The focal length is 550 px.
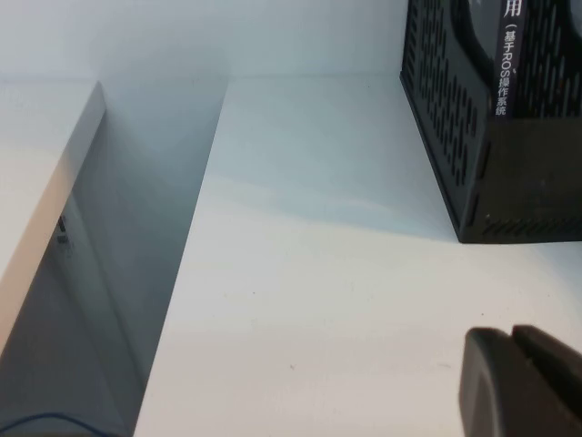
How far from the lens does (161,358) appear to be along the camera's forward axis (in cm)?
31.9

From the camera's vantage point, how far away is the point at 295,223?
1.361ft

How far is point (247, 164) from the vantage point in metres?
0.486

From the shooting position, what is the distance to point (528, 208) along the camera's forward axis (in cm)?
37.5

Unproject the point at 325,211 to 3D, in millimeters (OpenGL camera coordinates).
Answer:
(29, 11, -425)

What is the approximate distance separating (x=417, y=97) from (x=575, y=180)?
7.71 inches

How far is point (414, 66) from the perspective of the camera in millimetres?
544

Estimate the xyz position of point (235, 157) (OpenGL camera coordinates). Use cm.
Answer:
(-4.7, 6.2, -49.7)

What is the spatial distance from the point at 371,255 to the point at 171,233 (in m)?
0.451

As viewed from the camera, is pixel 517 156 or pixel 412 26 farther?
pixel 412 26

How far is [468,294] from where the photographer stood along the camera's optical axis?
0.349m

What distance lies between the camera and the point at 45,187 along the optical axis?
48.1 cm

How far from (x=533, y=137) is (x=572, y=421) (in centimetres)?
30.8

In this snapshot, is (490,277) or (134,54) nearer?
(490,277)

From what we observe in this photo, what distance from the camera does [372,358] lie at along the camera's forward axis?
1.029 feet

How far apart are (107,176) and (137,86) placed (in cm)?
13.9

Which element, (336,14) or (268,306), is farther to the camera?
(336,14)

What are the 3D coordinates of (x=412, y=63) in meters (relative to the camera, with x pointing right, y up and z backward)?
(0.124, 0.162, -0.549)

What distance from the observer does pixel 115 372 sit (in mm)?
884

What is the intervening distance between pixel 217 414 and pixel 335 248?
148 mm

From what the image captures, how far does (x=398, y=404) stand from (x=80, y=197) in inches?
22.57
